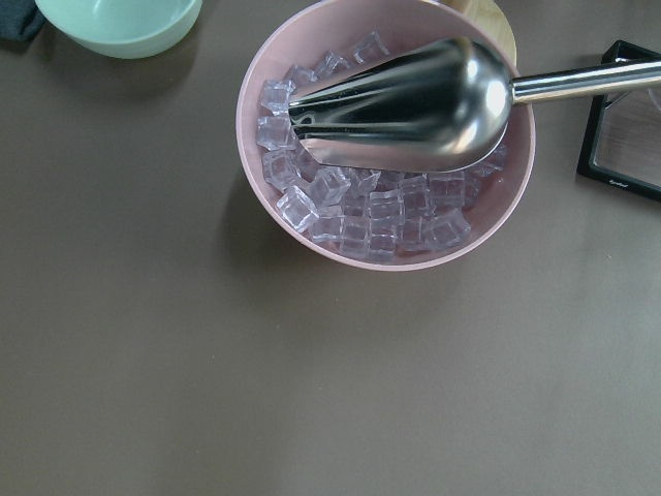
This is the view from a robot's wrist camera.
I want to know how far the point at (477, 337) is from the point at (395, 373).
[A] 0.042 metres
[B] 0.024 metres
[C] 0.073 metres
Answer: [C]
I'd like to know the distance between the point at (167, 197) and the point at (540, 364).
[A] 0.130 metres
[B] 0.207 metres
[C] 0.330 metres
Answer: [C]
In this picture, how far from the camera is the point at (167, 197)?
[A] 0.392 metres
[B] 0.183 metres
Answer: [A]
